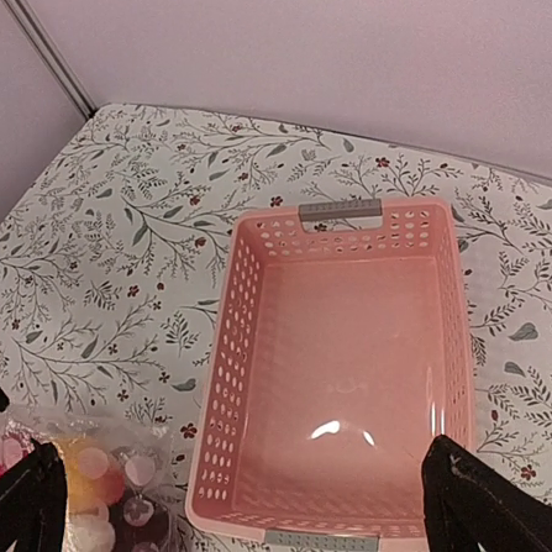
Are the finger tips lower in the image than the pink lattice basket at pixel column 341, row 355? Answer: yes
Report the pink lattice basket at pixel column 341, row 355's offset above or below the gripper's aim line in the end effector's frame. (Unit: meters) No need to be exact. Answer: 0.17 m down
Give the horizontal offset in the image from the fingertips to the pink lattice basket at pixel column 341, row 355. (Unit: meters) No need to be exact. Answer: 0.10 m to the right
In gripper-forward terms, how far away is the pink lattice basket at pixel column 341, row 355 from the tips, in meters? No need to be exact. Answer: 0.25 m
